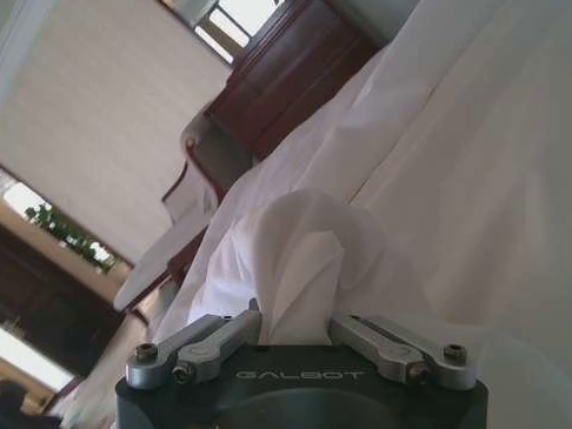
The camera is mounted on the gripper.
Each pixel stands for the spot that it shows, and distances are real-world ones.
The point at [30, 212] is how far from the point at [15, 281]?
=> ~2.5 feet
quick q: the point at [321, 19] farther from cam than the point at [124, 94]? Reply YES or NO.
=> NO
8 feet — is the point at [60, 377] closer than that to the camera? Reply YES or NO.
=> NO
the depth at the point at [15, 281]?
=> ~14.5 feet
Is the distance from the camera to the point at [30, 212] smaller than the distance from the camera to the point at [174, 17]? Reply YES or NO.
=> NO
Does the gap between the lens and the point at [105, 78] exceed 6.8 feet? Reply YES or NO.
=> YES
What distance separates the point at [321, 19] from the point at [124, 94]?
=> ~5.8 feet
